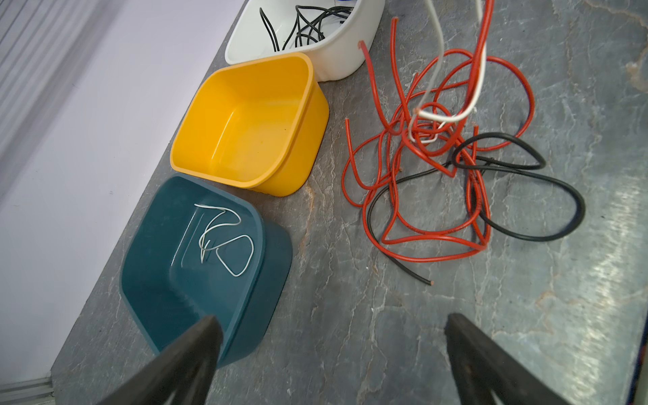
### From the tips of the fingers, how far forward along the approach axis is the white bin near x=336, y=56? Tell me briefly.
Roughly 9.9in.

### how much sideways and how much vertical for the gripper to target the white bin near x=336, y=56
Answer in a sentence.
Move 0.5in right and 4.3in up to align with the white bin near x=336, y=56.

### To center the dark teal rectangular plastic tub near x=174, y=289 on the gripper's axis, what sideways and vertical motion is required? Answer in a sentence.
The alignment correction needed for the dark teal rectangular plastic tub near x=174, y=289 in the end effector's frame is 8.8in left and 6.8in down.

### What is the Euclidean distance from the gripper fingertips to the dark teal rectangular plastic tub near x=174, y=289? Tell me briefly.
About 13.3in straight-line.

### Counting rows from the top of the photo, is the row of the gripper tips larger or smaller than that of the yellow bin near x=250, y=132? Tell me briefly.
The row number is larger for the gripper tips.

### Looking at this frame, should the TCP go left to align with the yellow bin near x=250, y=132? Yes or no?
Yes

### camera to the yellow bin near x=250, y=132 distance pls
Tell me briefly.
Looks like 14.7in.

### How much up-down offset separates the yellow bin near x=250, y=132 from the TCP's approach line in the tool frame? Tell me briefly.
Looks like 0.5in up.

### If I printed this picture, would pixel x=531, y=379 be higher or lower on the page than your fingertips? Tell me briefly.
In the picture, pixel x=531, y=379 appears lower than the fingertips.

